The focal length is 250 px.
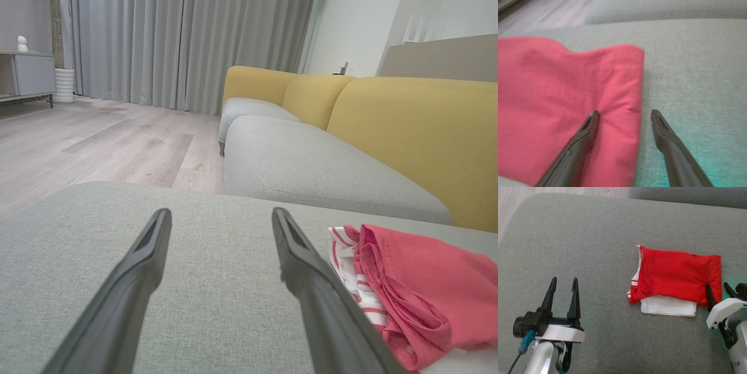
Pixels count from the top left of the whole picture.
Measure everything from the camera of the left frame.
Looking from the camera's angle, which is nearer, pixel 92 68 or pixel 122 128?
pixel 122 128

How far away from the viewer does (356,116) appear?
4.472 ft

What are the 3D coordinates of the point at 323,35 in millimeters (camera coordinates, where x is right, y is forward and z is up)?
(792, 2872, 1633)

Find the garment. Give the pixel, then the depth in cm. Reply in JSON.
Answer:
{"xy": [433, 290], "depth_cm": 23.1}

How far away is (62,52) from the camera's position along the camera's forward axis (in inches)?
101.81

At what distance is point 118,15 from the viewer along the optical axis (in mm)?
3047

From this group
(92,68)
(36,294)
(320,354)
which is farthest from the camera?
(92,68)

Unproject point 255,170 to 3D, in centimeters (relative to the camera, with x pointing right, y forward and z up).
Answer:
(1.7, 71.5, 4.4)

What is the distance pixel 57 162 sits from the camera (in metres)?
1.267

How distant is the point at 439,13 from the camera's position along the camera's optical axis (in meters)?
1.649

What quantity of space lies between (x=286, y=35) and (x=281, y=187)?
11.327ft

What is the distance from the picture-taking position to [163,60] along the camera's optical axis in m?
3.322

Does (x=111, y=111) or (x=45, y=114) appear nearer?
(x=45, y=114)

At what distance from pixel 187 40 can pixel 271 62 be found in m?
1.158

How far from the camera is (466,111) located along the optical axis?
790 mm

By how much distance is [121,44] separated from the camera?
3.176 meters

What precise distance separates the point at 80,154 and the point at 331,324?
5.665 feet

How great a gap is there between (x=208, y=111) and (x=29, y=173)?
2800mm
